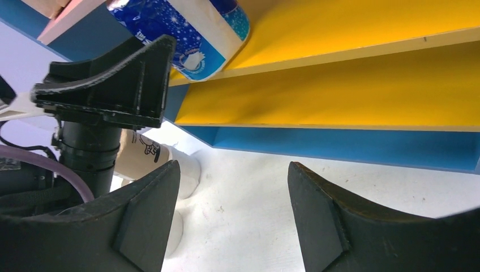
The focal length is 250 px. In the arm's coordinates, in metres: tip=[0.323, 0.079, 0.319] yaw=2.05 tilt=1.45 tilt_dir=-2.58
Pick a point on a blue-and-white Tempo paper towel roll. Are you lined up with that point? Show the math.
Blue-and-white Tempo paper towel roll: at (207, 24)
Where the gripper would land, going straight down: (326, 220)
Error right in the picture ≈ -0.026 m
Error up in the picture ≈ 0.153 m
Picture right, in the arm's axes = (cos(yaw), sin(yaw)) = (cos(2.05), sin(2.05)) = (-0.461, 0.887)
Picture up, in the arm's axes = (-sin(yaw), cos(yaw)) = (-0.887, -0.461)
Move = error right * picture right + error up * picture up = -0.026 * (-0.461, 0.887) + 0.153 * (-0.887, -0.461) = (-0.124, -0.094) m
Goal = tip + move = (0.323, 0.079) + (-0.124, -0.094) = (0.199, -0.015) m
Length of the move = sqrt((-0.124)^2 + (-0.094)^2) = 0.156 m
Lined up (within 0.02 m)? 0.156 >= 0.02, so no
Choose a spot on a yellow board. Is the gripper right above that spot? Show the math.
Yellow board: at (410, 90)
Where the gripper would land, going straight down: (326, 220)
Error right in the picture ≈ 0.122 m
Error up in the picture ≈ 0.126 m
Picture right, in the arm's axes = (cos(yaw), sin(yaw)) = (cos(2.05), sin(2.05)) = (-0.461, 0.887)
Picture up, in the arm's axes = (-sin(yaw), cos(yaw)) = (-0.887, -0.461)
Move = error right * picture right + error up * picture up = 0.122 * (-0.461, 0.887) + 0.126 * (-0.887, -0.461) = (-0.168, 0.050) m
Goal = tip + move = (0.323, 0.079) + (-0.168, 0.050) = (0.155, 0.129) m
Length of the move = sqrt((-0.168)^2 + 0.050^2) = 0.175 m
Lined up (within 0.02 m)? 0.175 >= 0.02, so no
